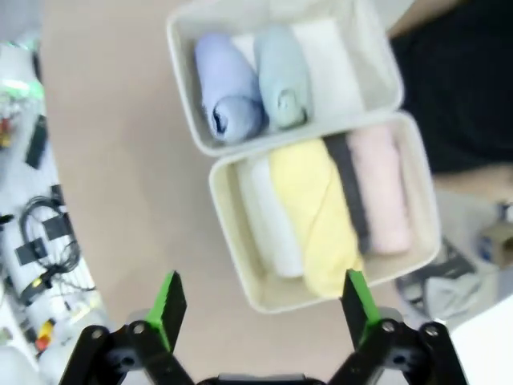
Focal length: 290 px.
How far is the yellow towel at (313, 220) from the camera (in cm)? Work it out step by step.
Real size ≈ 7.7 cm
Edge pixels: (293, 227), (348, 209)
Size in pixels = sqrt((348 - 293)^2 + (227 - 209)^2) = 58 px
Depth = focal length * real size / size in pixels = 290 * 7.7 / 58 = 38.5 cm
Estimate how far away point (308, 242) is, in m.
0.371
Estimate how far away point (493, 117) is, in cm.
32.4
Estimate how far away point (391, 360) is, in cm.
8.4
